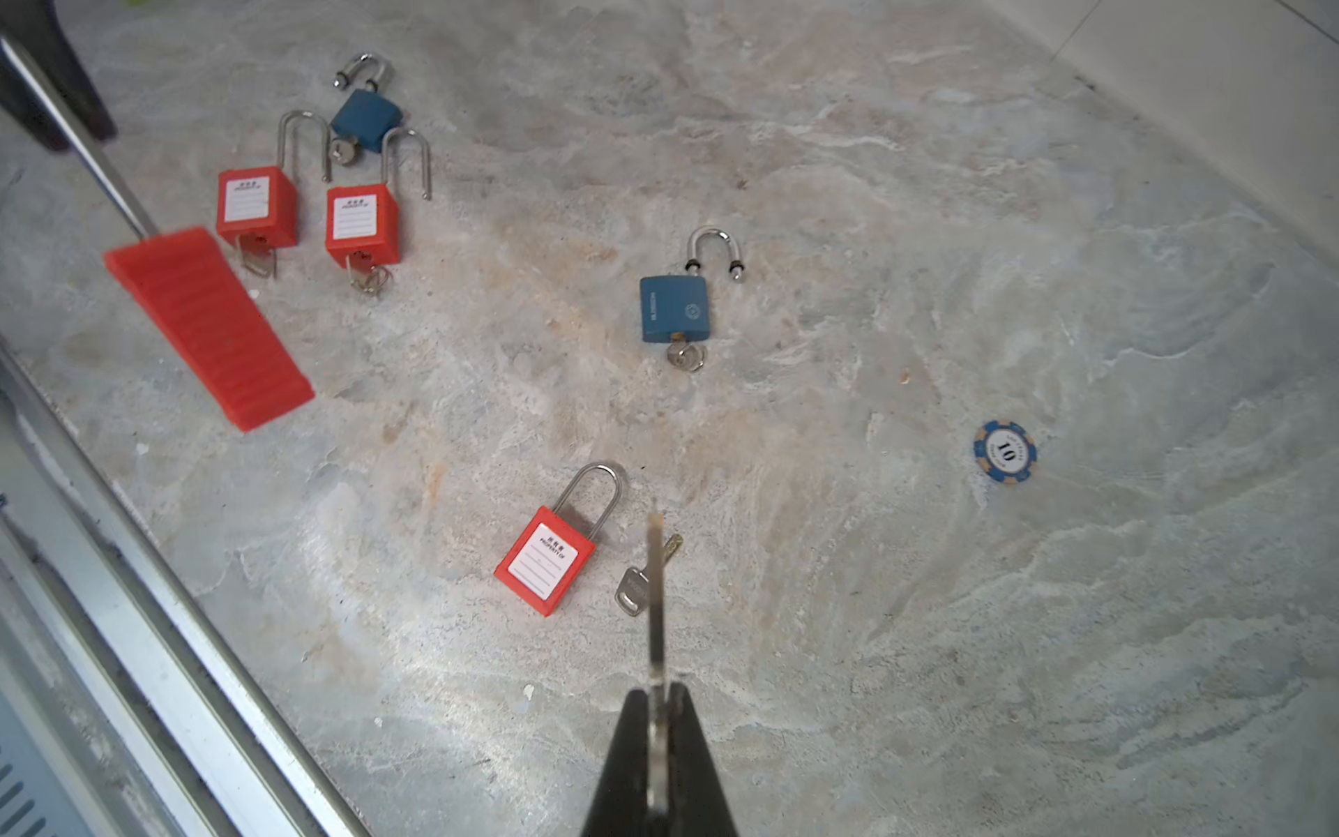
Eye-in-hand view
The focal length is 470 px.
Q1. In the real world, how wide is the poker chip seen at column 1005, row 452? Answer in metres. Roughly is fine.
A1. 0.04 metres wide.

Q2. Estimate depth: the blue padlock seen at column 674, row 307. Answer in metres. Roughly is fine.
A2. That's 0.31 metres.

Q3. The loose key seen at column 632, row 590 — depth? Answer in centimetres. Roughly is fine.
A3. It's roughly 28 centimetres from the lens.

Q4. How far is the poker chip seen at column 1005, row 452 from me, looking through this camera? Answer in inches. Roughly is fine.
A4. I'd estimate 12 inches.

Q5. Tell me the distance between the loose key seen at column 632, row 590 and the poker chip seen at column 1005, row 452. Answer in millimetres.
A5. roughly 259 millimetres

